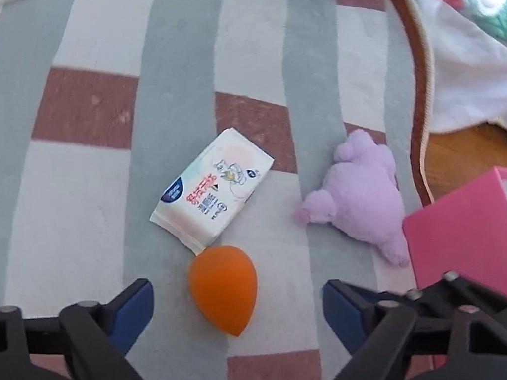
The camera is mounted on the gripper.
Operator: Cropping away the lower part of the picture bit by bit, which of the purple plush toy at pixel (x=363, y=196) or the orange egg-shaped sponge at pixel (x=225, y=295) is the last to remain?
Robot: the purple plush toy
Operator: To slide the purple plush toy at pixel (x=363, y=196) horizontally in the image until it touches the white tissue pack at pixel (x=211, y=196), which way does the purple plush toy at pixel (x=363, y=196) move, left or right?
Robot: left
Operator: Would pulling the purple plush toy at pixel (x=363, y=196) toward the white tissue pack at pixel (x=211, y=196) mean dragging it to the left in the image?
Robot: yes
